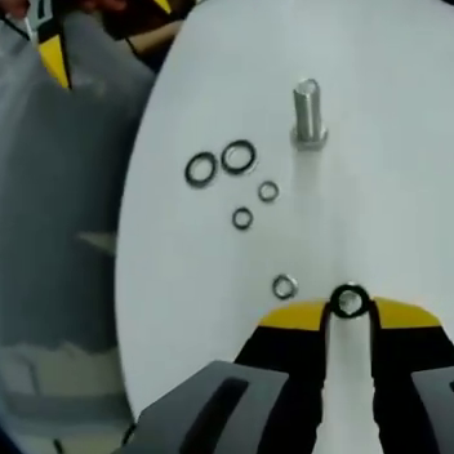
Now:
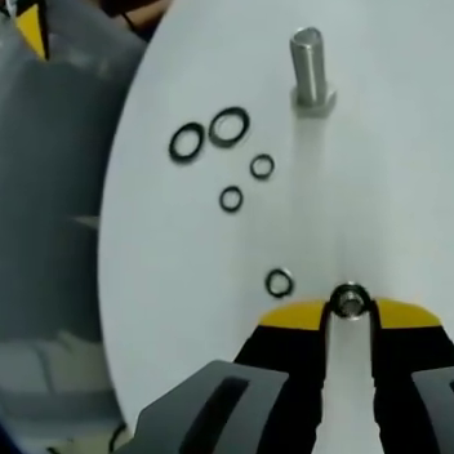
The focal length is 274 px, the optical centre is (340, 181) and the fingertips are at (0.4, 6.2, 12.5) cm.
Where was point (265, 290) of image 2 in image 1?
[271, 293]
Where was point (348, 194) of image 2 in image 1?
[341, 213]
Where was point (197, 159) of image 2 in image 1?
[211, 184]
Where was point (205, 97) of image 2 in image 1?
[214, 128]
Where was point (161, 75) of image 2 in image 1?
[173, 106]
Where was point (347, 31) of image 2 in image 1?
[338, 73]
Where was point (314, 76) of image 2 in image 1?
[311, 118]
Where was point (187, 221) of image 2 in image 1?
[202, 237]
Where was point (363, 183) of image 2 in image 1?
[353, 204]
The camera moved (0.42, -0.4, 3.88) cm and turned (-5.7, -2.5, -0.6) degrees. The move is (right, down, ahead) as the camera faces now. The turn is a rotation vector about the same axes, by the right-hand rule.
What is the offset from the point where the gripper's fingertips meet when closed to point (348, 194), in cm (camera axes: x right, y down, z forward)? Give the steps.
Same point in image 1: (341, 213)
Lens distortion: small
Corrected for the turn = (341, 213) rotated by (5.7, 2.5, 0.6) degrees = (353, 186)
Parallax in y = 186 − 194 = -8 px, too small to triangulate
Depth ≈ 17.8 cm
Right of the camera = (x − centre x) × depth / focal length = (348 − 340) × 17.8 / 274 = 0.5 cm
Down from the camera = (y − centre y) × depth / focal length = (194 − 181) × 17.8 / 274 = 0.8 cm
From the fingertips = (right, down, depth) − fingertips = (0.5, 0.8, 17.8) − (0.4, 6.2, 12.5) = (0.1, -5.4, 5.3) cm
Between the fingers? no
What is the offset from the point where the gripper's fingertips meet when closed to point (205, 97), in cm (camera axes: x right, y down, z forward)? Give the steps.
Same point in image 1: (214, 128)
Lens distortion: too large to triangulate
Depth ≈ 20.4 cm
Right of the camera ≈ -11.4 cm
Down from the camera ≈ -7.1 cm
From the fingertips = (right, down, depth) − fingertips = (-11.4, -7.1, 20.4) − (0.4, 6.2, 12.5) = (-11.8, -13.3, 7.9) cm
Between the fingers? no
